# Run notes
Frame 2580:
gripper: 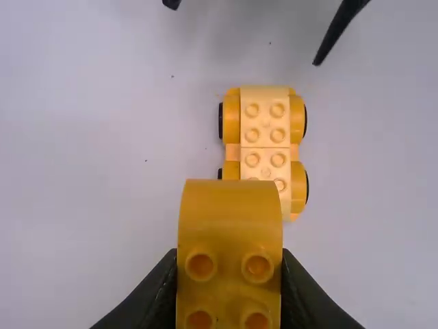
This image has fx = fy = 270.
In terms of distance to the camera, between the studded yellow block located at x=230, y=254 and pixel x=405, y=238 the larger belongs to pixel x=405, y=238.
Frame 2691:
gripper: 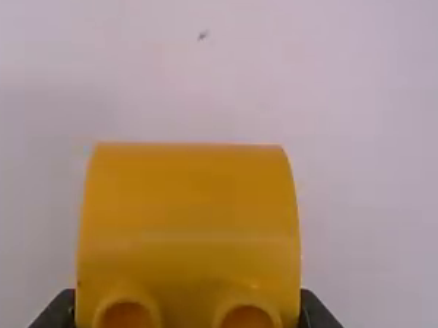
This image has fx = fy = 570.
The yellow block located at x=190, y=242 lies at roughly 8 cm from the camera.
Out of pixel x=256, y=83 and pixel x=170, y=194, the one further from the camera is pixel x=256, y=83.
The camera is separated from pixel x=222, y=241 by 8 cm.
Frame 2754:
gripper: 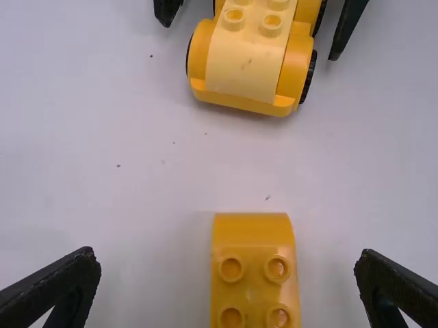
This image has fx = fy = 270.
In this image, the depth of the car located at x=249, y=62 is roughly 11 cm.
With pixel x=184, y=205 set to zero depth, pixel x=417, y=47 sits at 3 cm.
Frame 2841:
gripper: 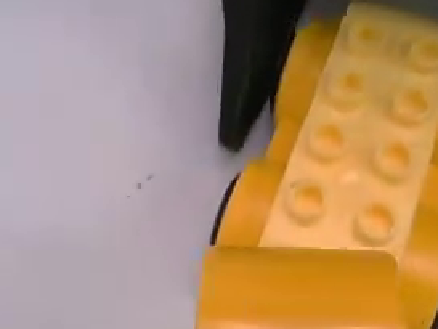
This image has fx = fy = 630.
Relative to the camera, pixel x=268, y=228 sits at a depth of 14 cm.
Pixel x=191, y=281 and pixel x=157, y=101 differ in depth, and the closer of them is pixel x=191, y=281.
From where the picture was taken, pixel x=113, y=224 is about 19 cm away.
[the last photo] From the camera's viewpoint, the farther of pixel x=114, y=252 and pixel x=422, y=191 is pixel x=114, y=252.
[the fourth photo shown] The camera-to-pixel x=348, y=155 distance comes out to 15 cm.
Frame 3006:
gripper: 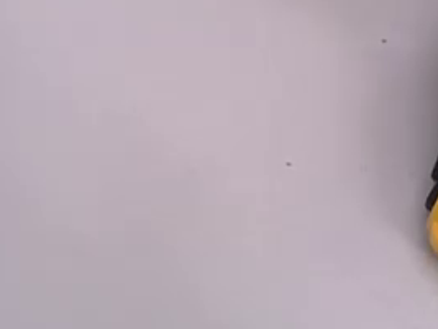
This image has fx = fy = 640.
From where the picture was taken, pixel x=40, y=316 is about 24 cm away.
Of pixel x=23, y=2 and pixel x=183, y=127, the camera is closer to pixel x=183, y=127.
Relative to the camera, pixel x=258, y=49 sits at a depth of 28 cm.
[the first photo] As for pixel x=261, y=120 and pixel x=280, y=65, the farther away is pixel x=280, y=65.
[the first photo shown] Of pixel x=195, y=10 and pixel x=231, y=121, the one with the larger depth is pixel x=195, y=10.
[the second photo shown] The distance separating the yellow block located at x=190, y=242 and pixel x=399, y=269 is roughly 8 cm.
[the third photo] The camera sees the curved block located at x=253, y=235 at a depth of 10 cm.
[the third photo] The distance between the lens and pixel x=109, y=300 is 11 cm.
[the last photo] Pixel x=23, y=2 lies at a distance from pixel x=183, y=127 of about 11 cm.
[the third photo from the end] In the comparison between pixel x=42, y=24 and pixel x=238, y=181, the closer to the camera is pixel x=238, y=181.
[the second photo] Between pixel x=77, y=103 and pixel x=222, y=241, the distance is 7 cm.
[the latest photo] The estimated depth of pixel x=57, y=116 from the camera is 27 cm.
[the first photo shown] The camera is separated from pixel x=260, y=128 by 17 cm.
